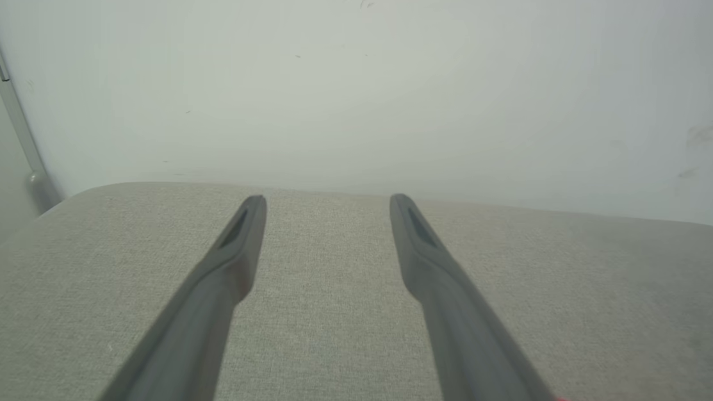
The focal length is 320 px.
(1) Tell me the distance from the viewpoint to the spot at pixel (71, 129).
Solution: 59.7 cm
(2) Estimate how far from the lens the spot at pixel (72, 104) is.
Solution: 56.7 cm
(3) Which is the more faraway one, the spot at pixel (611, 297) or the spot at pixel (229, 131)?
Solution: the spot at pixel (229, 131)
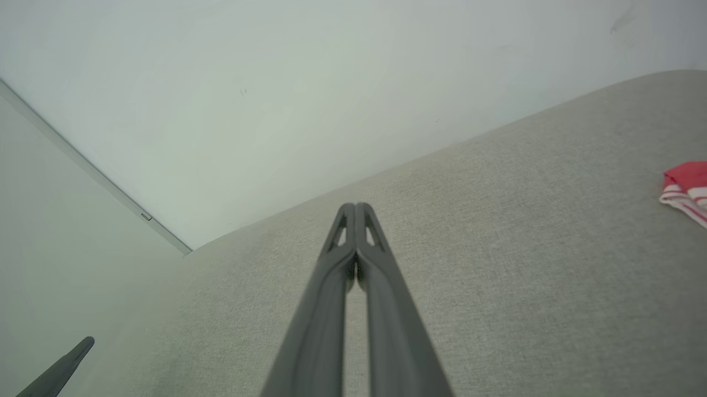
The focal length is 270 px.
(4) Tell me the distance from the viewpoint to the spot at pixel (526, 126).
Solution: 39.1 cm
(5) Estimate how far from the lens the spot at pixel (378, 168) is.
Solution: 71.9 cm
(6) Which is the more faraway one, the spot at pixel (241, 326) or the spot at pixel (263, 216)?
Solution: the spot at pixel (263, 216)
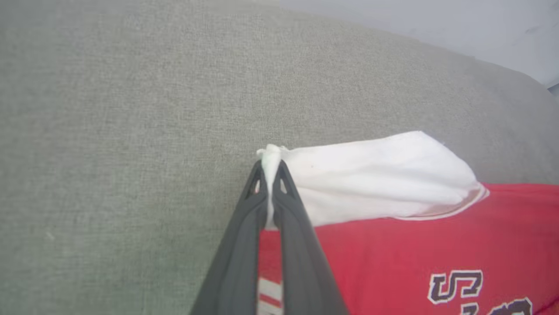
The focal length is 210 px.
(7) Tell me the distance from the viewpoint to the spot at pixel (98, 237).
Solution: 13.3 cm
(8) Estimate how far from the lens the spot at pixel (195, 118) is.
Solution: 18.1 cm
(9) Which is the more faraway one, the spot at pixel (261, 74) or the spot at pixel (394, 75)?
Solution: the spot at pixel (394, 75)
